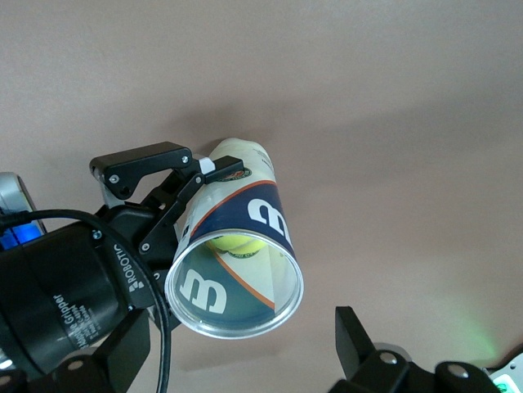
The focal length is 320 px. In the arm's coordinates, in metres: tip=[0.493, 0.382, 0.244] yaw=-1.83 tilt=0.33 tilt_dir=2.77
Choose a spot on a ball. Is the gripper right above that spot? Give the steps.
Ball: at (235, 244)
Where the gripper would land: (250, 235)
Gap right in the picture ≈ -0.012 m
Gap up in the picture ≈ -0.007 m
Picture right, in the arm's axes = (cos(yaw), sin(yaw)) = (cos(-1.83), sin(-1.83)) = (-0.256, -0.967)
Picture up, in the arm's axes = (-sin(yaw), cos(yaw)) = (0.967, -0.256)
Move = gap right × picture right + gap up × picture up = -0.012 × (-0.256, -0.967) + (-0.007) × (0.967, -0.256) = (-0.004, 0.013) m
New position = tip + move = (0.493, 0.382) + (-0.004, 0.013) = (0.489, 0.395) m
Length of the move = √((-0.004)² + 0.013²) = 0.014 m
Lined up (within 0.02 m)? 0.014 < 0.02, so yes
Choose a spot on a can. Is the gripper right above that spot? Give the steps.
Can: at (237, 270)
Where the gripper would land: (250, 235)
Gap right in the picture ≈ -0.009 m
Gap up in the picture ≈ -0.021 m
Picture right, in the arm's axes = (cos(yaw), sin(yaw)) = (cos(-1.83), sin(-1.83)) = (-0.256, -0.967)
Picture up, in the arm's axes = (-sin(yaw), cos(yaw)) = (0.967, -0.256)
Move = gap right × picture right + gap up × picture up = -0.009 × (-0.256, -0.967) + (-0.021) × (0.967, -0.256) = (-0.018, 0.014) m
New position = tip + move = (0.493, 0.382) + (-0.018, 0.014) = (0.475, 0.396) m
Length of the move = √((-0.018)² + 0.014²) = 0.023 m
Lined up (within 0.02 m)? 0.023 ≥ 0.02, so no
